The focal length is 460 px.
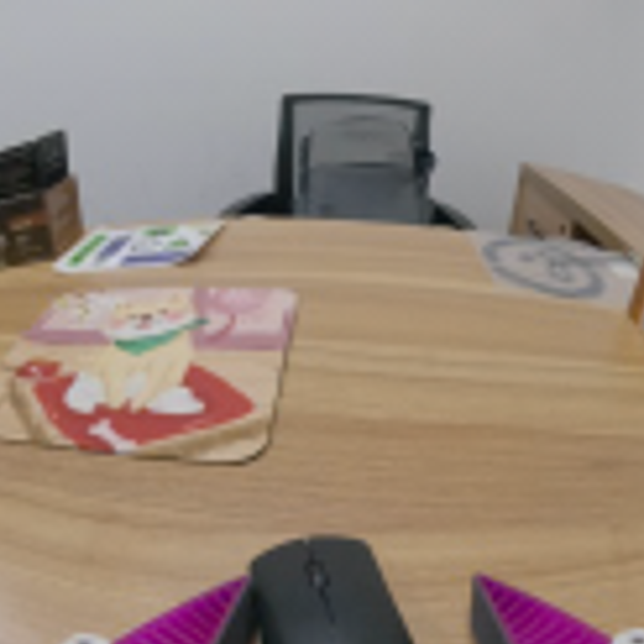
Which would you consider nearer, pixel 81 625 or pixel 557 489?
pixel 81 625

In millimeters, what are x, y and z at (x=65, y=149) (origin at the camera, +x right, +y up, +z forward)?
(-348, 252, 515)

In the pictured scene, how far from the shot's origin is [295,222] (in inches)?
23.67

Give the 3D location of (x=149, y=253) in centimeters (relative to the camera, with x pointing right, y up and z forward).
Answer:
(-20.5, 8.8, 51.8)

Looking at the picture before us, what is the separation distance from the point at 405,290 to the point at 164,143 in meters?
1.555

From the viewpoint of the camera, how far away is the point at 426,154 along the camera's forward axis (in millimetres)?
1128

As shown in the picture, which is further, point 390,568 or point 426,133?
point 426,133

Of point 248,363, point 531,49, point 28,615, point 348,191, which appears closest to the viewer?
point 28,615

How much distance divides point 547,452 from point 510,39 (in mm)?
1649

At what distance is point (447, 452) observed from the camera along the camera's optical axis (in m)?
0.260

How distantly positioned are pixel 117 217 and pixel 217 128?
1.871 feet

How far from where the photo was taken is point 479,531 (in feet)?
0.693

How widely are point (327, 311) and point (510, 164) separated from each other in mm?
1490

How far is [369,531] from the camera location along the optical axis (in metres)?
0.214

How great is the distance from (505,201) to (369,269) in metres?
1.404

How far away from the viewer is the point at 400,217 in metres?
1.090

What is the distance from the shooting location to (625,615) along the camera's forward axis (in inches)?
6.20

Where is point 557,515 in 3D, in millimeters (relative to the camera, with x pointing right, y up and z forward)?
(133, -105, 217)

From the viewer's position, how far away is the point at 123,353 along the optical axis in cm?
34.4

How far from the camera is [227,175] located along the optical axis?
1697 mm

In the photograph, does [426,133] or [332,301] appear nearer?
[332,301]

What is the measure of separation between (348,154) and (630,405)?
3.216 ft

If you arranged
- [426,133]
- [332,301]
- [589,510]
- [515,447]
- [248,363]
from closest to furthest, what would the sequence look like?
[589,510] < [515,447] < [248,363] < [332,301] < [426,133]
